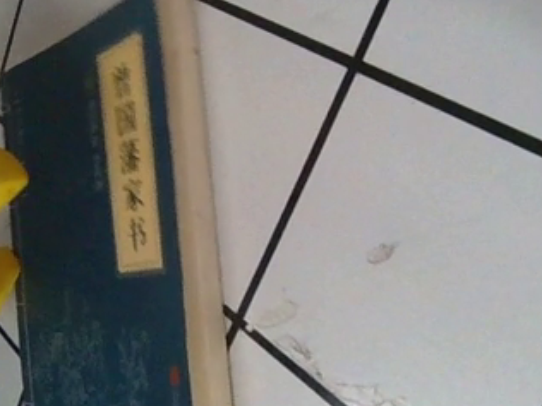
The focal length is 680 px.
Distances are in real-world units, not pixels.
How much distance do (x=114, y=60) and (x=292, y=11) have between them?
0.082m

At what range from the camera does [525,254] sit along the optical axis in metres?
0.192

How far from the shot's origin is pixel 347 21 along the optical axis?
227mm

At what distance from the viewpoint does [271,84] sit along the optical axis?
0.802 feet

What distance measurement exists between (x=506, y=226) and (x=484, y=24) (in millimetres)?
57

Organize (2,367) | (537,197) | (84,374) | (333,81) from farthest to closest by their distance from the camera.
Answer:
(2,367), (84,374), (333,81), (537,197)

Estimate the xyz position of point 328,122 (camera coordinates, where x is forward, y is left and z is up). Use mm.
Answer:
(230, -18, 27)

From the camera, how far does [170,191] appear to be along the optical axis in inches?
10.07

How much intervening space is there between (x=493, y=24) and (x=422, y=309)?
0.084 m

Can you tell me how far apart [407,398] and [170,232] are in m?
0.104

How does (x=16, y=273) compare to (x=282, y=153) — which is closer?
(x=282, y=153)

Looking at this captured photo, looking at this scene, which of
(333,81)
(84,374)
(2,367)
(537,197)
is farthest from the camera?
(2,367)

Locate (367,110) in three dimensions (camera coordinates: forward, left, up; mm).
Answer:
(222, -30, 29)

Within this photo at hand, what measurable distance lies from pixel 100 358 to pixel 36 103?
0.125m

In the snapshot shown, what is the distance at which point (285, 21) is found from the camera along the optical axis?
0.793 ft

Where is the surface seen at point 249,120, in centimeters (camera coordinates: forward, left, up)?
(25.0, 0.8, 3.0)

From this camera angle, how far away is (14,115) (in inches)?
12.93

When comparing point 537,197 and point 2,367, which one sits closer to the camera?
point 537,197

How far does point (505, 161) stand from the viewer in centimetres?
19.6

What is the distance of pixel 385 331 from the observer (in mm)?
216

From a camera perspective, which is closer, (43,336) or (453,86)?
(453,86)

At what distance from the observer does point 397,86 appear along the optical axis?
8.51 inches
